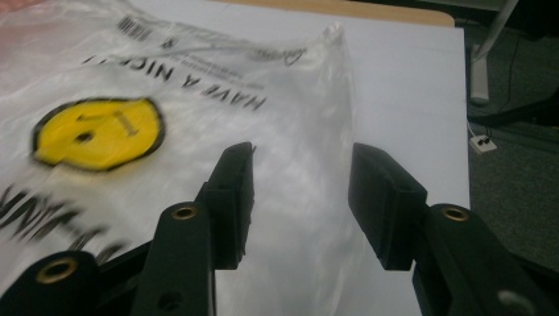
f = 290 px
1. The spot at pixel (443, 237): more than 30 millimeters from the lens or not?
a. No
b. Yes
b
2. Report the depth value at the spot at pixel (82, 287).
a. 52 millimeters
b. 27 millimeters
a
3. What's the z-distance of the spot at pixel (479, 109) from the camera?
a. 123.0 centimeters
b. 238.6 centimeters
a
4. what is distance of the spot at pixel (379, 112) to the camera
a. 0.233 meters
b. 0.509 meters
a
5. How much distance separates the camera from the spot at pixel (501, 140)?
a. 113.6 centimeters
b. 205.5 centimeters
a
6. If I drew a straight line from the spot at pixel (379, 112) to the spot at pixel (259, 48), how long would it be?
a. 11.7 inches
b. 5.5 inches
b
